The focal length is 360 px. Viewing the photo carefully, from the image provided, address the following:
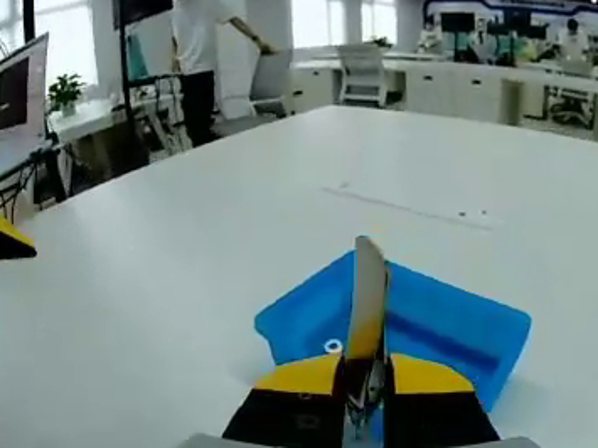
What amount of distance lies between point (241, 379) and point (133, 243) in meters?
0.29

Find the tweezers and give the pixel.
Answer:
(369, 292)

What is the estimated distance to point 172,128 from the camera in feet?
7.31

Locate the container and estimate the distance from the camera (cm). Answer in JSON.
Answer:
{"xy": [442, 327], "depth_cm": 26.7}

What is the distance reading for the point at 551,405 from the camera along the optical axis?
188mm

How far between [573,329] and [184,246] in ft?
1.48

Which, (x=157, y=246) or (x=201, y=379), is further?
(x=157, y=246)

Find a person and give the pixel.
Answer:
(197, 39)

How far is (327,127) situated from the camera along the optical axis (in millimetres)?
918

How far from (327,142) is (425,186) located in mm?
317

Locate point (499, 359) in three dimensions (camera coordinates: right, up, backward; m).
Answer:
(0.151, -0.112, -0.233)

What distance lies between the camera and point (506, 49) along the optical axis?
3.85m

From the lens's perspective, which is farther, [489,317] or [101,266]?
[101,266]

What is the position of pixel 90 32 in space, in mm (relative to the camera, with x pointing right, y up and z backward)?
(-2573, 2071, -3205)

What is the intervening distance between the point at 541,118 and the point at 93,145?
474.4 centimetres

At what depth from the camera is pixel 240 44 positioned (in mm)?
3420

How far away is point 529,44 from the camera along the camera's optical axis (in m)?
3.63

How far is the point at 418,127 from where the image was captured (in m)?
0.85

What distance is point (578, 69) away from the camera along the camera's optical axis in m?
2.73

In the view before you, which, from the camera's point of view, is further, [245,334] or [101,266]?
[101,266]
